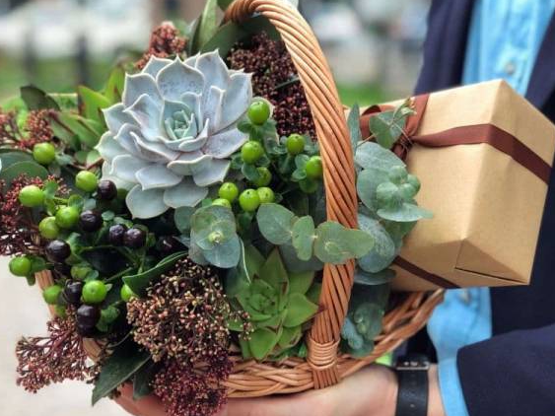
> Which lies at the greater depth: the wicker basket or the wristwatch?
The wristwatch
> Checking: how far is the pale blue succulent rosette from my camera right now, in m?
Approx. 0.680 metres
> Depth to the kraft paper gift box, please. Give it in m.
Approx. 0.689 metres
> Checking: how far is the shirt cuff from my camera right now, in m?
Approx. 0.767 metres
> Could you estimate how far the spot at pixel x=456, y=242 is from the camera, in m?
Approx. 0.685 metres
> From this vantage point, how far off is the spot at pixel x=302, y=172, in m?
Approx. 0.682 metres
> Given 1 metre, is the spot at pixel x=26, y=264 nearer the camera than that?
Yes
